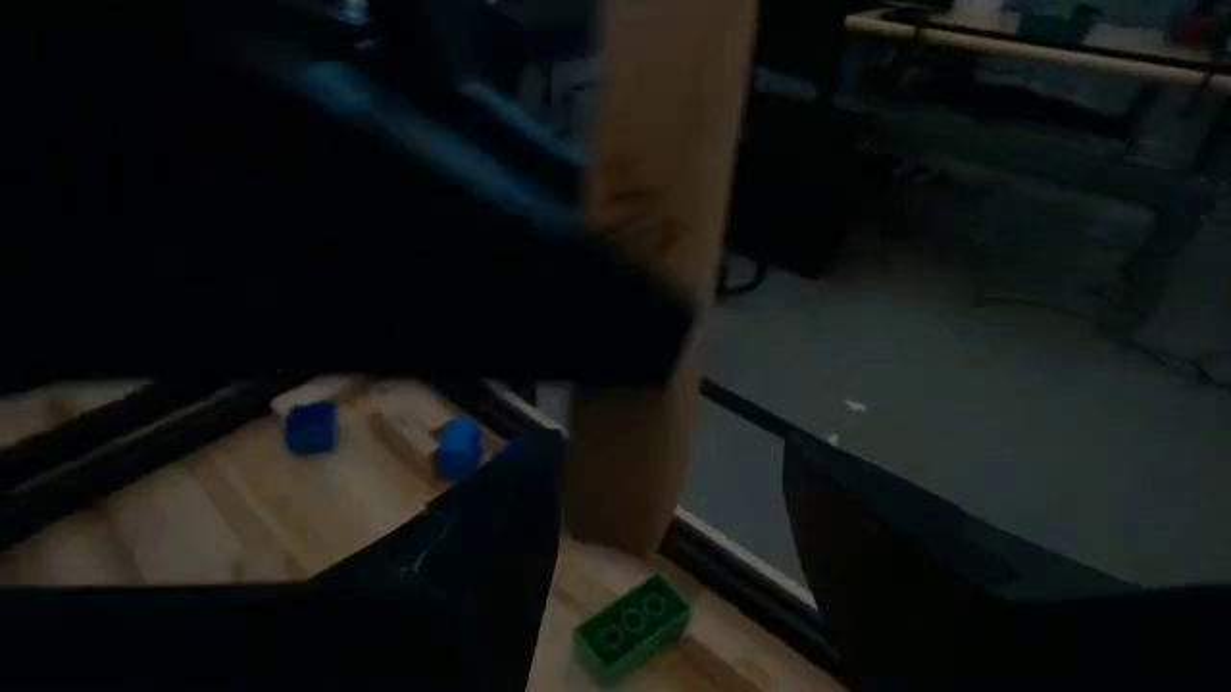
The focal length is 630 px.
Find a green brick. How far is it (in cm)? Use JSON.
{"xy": [635, 627], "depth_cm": 36.1}
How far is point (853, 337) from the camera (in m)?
2.076
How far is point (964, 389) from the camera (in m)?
1.885
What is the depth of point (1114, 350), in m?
2.071
